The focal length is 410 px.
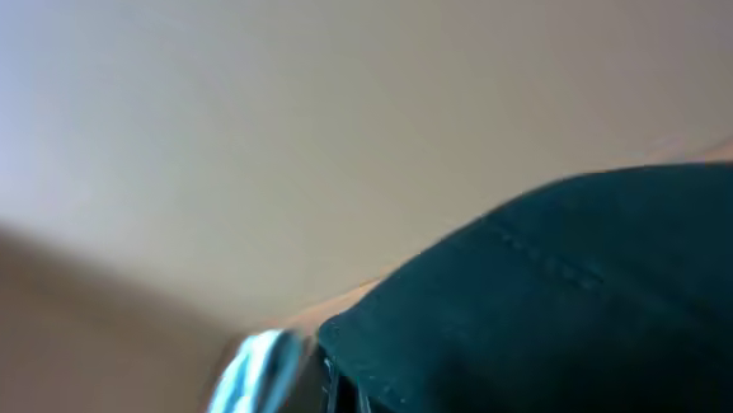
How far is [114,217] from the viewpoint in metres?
0.696

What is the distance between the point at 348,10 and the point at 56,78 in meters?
0.366

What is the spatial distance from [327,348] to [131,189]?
0.639 m

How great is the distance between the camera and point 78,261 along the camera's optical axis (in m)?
0.891

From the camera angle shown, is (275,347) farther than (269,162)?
Yes

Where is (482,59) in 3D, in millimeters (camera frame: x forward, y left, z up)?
(337, -95, 121)

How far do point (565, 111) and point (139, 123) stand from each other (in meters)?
0.469

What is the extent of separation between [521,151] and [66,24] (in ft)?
1.532

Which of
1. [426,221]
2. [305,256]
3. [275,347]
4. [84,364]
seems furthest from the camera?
[84,364]

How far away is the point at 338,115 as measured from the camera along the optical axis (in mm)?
415

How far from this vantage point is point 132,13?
1.210 feet

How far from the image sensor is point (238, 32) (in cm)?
36.2

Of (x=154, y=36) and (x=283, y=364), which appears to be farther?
(x=283, y=364)

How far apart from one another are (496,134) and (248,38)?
9.69 inches

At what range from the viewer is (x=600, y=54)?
12.35 inches

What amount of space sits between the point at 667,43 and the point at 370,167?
28.1 centimetres

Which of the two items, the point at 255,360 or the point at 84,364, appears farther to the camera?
the point at 84,364

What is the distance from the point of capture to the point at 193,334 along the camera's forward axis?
3.517 ft

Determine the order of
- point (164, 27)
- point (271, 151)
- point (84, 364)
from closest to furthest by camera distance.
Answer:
point (164, 27) < point (271, 151) < point (84, 364)

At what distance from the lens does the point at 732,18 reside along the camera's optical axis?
0.910ft

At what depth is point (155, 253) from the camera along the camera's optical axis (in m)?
0.768

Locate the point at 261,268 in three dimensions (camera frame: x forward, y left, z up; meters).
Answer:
(0.719, 0.185, -0.109)

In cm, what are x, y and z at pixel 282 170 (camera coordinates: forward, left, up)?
(50.4, 10.3, 4.4)
